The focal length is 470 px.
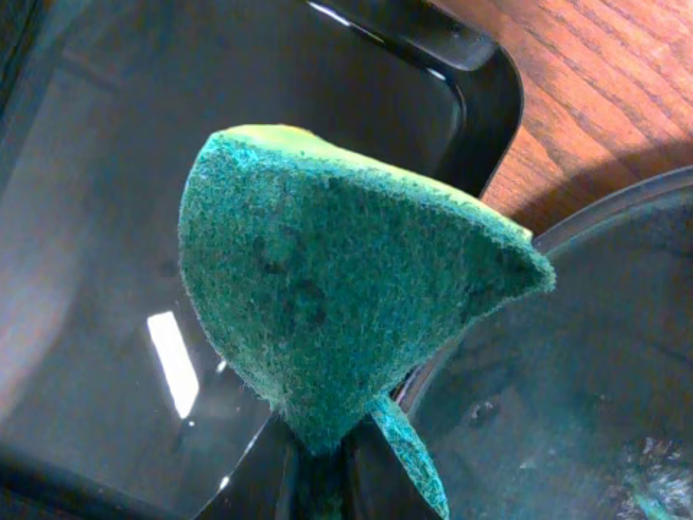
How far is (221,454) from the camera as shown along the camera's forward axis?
0.22 metres

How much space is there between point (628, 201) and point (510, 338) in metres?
0.08

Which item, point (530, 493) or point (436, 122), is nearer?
point (436, 122)

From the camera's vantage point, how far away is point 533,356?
0.747 feet

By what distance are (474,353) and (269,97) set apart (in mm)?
147

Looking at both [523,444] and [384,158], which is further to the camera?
[523,444]

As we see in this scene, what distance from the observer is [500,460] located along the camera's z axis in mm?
234

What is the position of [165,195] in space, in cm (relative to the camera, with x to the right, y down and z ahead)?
(-7.8, -2.8, 19.6)

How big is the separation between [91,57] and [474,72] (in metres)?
0.15

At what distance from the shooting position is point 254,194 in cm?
7.6

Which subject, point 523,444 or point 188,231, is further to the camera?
point 523,444

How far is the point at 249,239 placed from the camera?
76 mm

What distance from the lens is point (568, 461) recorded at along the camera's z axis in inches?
9.52

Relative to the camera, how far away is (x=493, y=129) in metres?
0.18

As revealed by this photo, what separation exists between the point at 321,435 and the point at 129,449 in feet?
0.58

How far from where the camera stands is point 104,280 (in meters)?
0.20

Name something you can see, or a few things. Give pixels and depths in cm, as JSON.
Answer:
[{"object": "rectangular black tray", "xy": [58, 291], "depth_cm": 19.7}, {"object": "green sponge", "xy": [331, 275], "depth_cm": 7.3}]

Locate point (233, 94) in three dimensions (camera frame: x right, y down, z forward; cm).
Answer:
(-4.7, -6.9, 19.2)
